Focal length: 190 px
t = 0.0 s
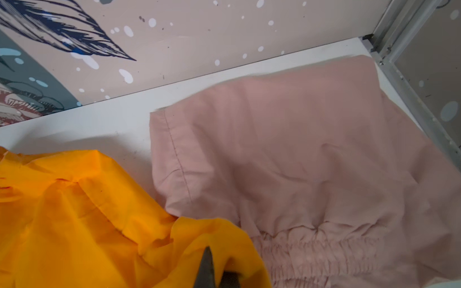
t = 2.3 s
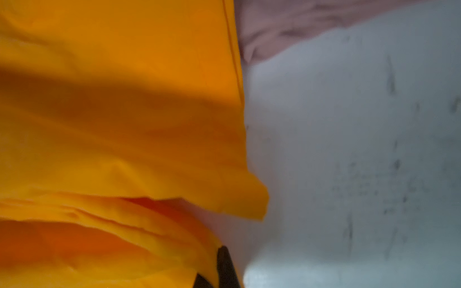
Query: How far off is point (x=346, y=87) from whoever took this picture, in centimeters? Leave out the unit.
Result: 11.5
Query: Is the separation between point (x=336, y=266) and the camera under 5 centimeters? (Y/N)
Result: N
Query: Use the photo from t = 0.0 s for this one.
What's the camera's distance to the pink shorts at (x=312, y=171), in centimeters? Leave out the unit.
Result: 21.7
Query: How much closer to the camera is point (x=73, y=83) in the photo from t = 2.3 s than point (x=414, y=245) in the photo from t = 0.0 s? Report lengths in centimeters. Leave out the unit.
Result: 8.4
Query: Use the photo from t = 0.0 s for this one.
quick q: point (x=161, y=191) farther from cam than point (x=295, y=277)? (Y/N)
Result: Y
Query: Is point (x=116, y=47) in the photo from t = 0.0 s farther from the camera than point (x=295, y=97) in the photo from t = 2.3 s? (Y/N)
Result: Y
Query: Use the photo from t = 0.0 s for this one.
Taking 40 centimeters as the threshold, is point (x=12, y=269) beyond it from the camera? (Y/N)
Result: N
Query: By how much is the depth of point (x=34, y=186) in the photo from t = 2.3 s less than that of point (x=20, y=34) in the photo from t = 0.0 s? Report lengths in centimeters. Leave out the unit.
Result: 15.6
